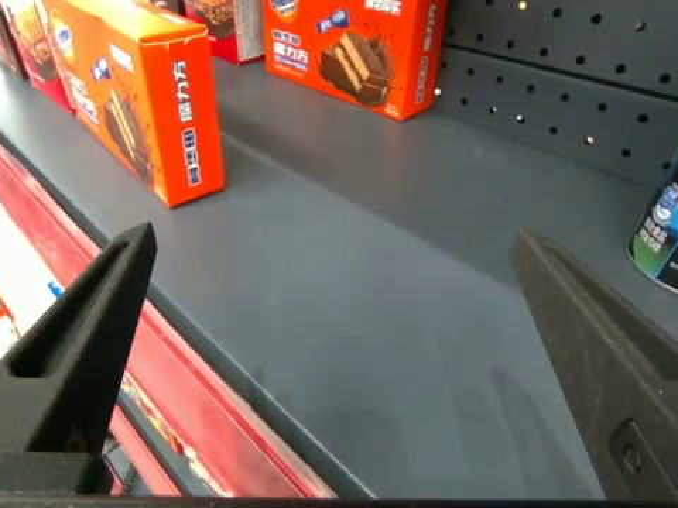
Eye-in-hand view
**The point at column 332, row 267 and the point at column 458, row 178: which is further from the camera?**
The point at column 458, row 178

**Can you measure the point at column 332, row 267 to the point at column 319, row 422?**
About 100 mm

**Tell me how far into the scene the point at column 108, row 376 sits, measured from the camera.**
About 88 mm

**What depth does the camera see the point at column 307, row 464 at?**
About 191 mm

**How much depth separates the point at column 675, row 395 from the point at column 319, row 422?**
About 126 mm

**I want to know how far the point at column 483, row 326 is from the camera.**
About 252 mm

